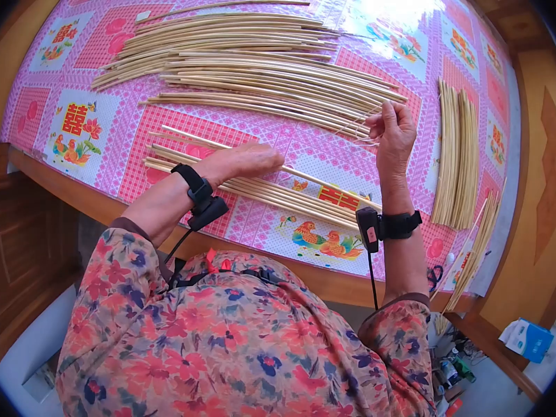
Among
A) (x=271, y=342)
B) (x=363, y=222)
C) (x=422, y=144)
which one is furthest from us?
(x=422, y=144)

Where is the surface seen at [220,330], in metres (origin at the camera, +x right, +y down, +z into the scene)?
(-0.051, 0.110, 0.165)

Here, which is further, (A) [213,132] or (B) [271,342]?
(A) [213,132]

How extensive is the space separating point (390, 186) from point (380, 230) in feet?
0.234

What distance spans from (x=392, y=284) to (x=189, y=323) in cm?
30.3

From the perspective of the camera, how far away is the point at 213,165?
312mm

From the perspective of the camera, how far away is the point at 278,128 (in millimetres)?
443

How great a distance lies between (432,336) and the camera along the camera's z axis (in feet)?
5.221

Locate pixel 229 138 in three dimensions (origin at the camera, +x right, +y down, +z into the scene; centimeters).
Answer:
(-10.5, -15.0, 43.5)

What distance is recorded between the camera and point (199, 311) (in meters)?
0.185

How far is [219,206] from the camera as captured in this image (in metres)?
0.338

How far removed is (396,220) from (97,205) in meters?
0.668

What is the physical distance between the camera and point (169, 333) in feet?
0.474

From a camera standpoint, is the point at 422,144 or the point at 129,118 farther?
the point at 422,144

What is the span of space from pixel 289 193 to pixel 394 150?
0.251 m

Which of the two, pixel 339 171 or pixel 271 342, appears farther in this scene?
pixel 339 171

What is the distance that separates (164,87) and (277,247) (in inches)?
18.30

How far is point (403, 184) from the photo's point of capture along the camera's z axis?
27.8cm

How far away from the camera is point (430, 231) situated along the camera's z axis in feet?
1.827

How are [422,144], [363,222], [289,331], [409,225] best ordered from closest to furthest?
[289,331]
[409,225]
[363,222]
[422,144]

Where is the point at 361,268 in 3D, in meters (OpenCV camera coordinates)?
(0.230, 0.165, 0.540)

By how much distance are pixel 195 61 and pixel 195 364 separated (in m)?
0.526

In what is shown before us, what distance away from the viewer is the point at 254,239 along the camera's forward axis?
48.1 centimetres
